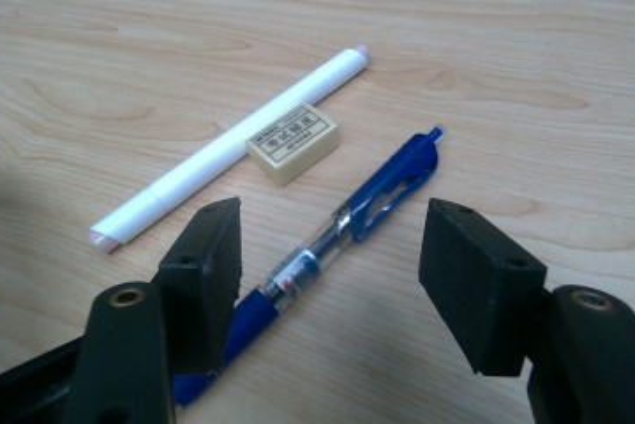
A gripper closing on the small eraser near (293,143) needs an opening of about 2 centimeters.
The estimate for the length of the small eraser near (293,143) is 3 centimeters.
Looking through the camera, the small eraser near (293,143) is about 15 centimeters away.
Seen from the camera, the slim white pen near (129,219) lies at a depth of 14 centimeters.
